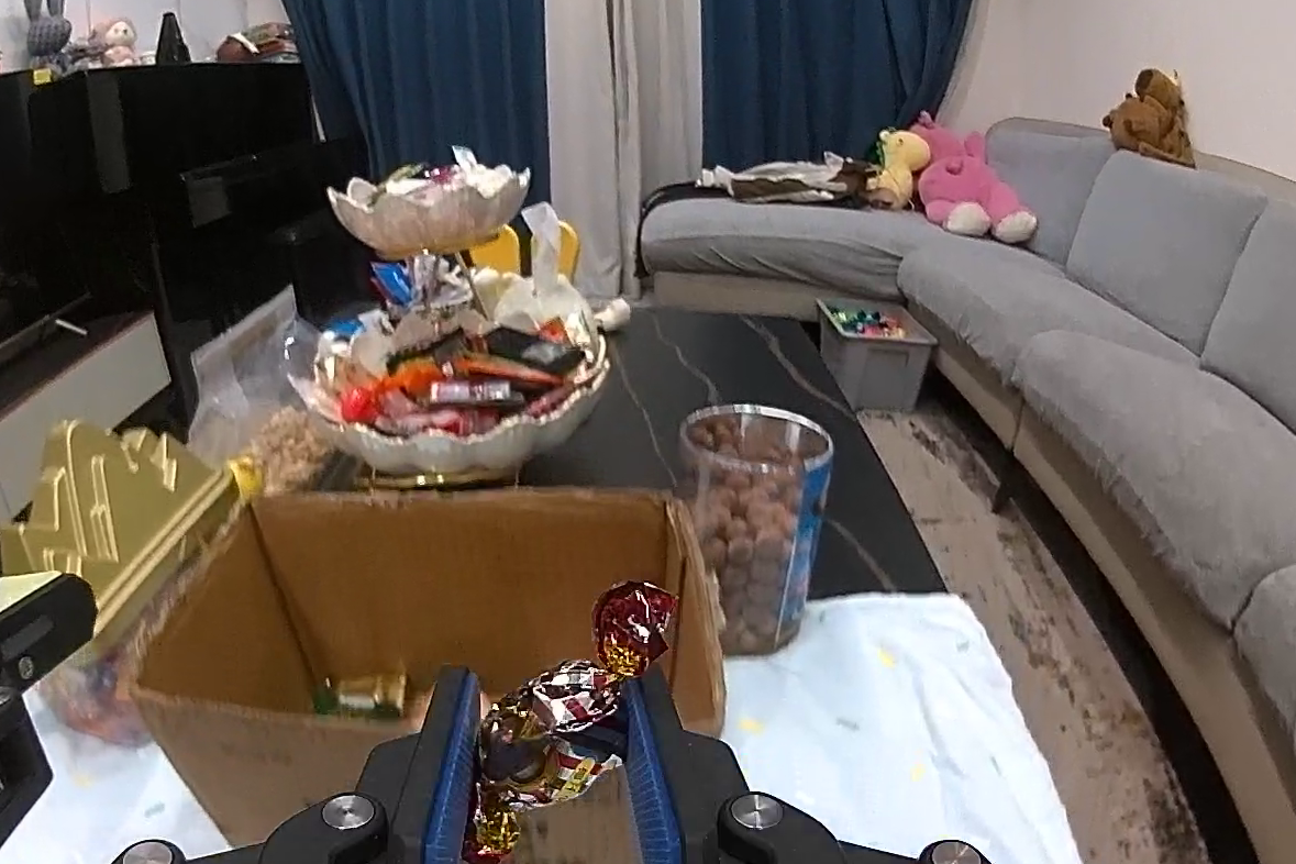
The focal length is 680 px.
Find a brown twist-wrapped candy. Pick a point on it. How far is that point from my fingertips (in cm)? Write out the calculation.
Where the fingertips would meet: pixel (554, 687), depth ≈ 12.9 cm
Brown twist-wrapped candy: pixel (553, 733), depth ≈ 10.6 cm
Forward = object depth - fingertip depth = 10.6 - 12.9 = -2.3 cm
Right of the fingertips ≈ 0.0 cm
Down from the fingertips ≈ 0.2 cm
Total distance = sqrt(forward^2 + right^2 + down^2) = sqrt((-2.3)^2 + 0.0^2 + 0.2^2) = 2.3 cm
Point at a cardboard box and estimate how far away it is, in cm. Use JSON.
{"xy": [316, 585], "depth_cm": 37.2}
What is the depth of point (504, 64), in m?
2.18
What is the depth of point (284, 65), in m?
2.14
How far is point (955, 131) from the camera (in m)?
2.12
